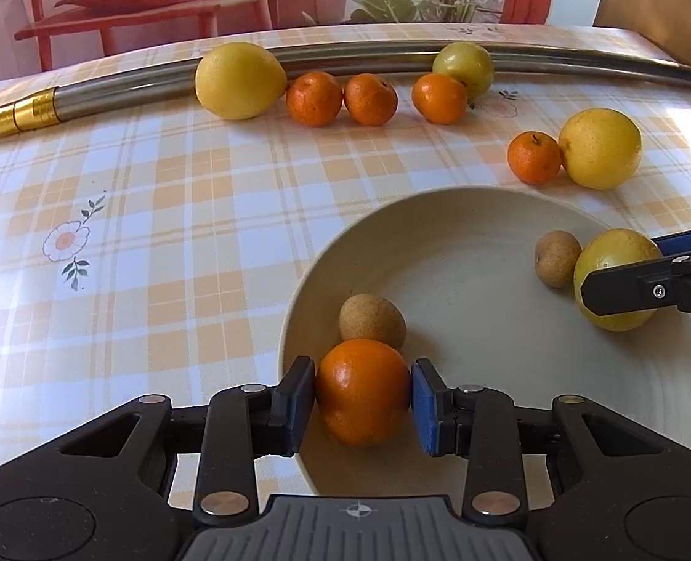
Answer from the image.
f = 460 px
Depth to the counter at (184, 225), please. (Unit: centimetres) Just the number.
24.4
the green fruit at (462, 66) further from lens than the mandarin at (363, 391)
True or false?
True
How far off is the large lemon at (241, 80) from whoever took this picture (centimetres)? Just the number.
27.2
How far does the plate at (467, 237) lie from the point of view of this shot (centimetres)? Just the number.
22.6
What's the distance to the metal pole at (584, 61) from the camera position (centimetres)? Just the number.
36.7
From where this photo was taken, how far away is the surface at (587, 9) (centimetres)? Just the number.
73.7
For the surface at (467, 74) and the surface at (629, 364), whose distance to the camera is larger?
surface at (467, 74)
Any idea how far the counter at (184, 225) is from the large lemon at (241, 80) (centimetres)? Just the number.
10.4
